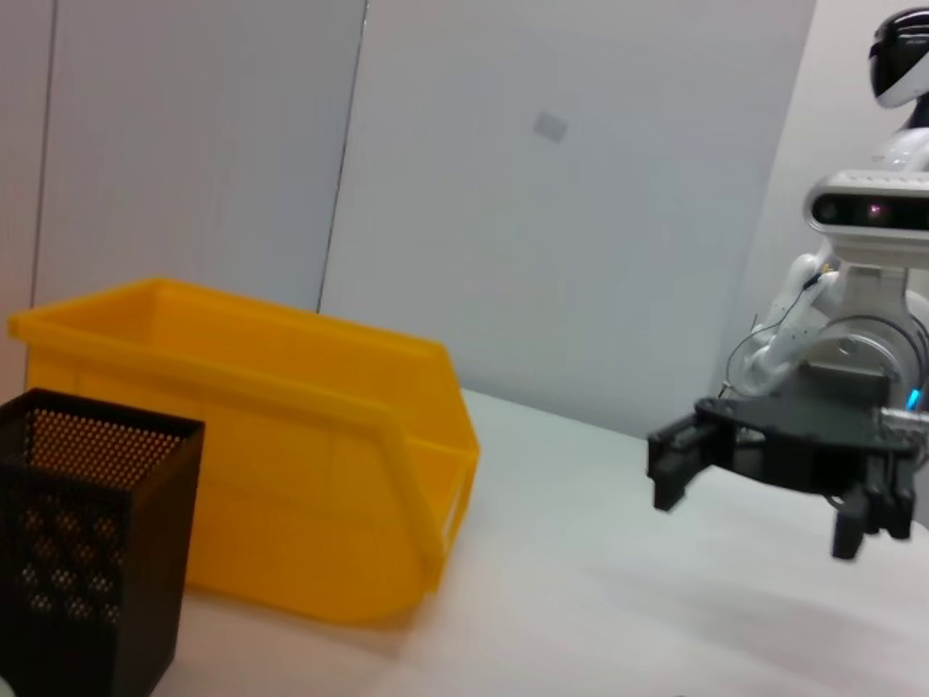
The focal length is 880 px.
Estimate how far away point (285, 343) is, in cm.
52.8
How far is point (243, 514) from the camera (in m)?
0.422
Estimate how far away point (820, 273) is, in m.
1.861
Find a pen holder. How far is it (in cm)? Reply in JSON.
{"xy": [87, 537], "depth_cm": 29.9}
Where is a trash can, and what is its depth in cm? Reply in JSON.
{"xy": [262, 434], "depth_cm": 40.8}
